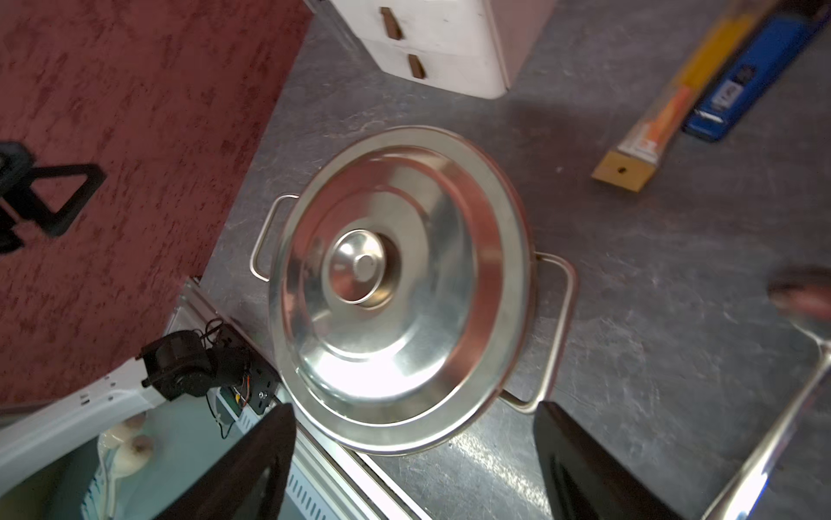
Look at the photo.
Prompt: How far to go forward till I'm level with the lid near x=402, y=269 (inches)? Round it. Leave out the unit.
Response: 5

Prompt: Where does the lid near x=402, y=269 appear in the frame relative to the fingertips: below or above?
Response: above

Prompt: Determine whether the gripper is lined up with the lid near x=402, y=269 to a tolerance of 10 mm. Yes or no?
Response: no

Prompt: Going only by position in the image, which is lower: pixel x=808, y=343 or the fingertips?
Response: the fingertips

